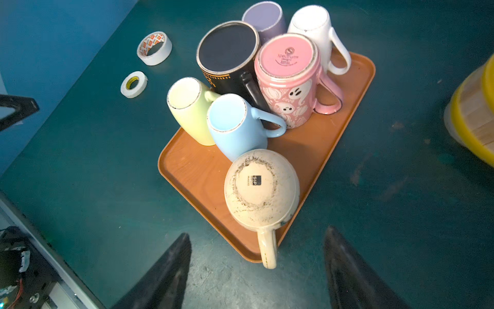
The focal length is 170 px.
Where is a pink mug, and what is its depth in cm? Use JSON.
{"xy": [287, 66], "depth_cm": 22.4}
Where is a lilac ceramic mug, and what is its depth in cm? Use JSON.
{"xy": [263, 15], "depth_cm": 30.3}
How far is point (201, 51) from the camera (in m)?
0.270
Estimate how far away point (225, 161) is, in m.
0.327
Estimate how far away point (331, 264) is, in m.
0.086
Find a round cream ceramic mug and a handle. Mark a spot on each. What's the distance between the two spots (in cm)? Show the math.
Round cream ceramic mug: pixel (261, 180), depth ≈ 20.3 cm
Handle: pixel (266, 236), depth ≈ 20.0 cm
Difference across the image ≈ 6.0 cm
Depth difference = 20.3 − 20.0 = 0.3 cm
Straight-line distance = √(difference across the image² + depth difference²) = √(6.0² + 0.3²) = 6.0 cm
